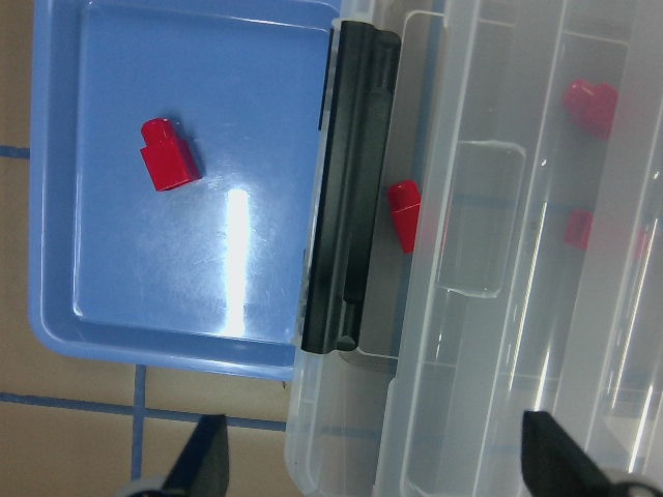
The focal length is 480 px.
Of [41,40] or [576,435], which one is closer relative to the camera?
[576,435]

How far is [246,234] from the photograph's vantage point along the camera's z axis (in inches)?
16.99

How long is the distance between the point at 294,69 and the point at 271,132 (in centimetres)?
5.5

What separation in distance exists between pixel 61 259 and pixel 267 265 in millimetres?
181

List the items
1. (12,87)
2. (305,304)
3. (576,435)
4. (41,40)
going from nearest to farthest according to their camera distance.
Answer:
1. (305,304)
2. (576,435)
3. (41,40)
4. (12,87)

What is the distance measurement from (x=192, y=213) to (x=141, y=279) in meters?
0.077

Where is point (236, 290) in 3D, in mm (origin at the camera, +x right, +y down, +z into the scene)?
(-89, 37, 439)

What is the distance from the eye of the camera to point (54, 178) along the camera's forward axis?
40.7 centimetres

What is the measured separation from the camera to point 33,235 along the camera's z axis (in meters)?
0.407

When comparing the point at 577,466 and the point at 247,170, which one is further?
the point at 247,170

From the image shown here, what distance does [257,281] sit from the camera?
17.24 inches

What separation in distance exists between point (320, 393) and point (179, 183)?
0.226 meters

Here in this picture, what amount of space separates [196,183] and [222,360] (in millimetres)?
159

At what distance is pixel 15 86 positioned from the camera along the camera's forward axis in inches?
16.27

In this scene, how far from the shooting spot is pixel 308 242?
26.6cm

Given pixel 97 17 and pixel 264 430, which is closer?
pixel 97 17

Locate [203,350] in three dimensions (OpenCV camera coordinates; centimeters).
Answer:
(-11.8, 9.0, 43.3)

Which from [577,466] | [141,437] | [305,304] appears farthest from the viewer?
[141,437]

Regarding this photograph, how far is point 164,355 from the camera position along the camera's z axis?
426mm

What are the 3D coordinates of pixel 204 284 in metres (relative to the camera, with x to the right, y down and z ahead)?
(-0.118, 0.031, 0.439)

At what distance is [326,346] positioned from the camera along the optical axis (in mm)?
261

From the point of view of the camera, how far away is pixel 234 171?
42.3cm

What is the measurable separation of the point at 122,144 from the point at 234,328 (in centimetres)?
19.1
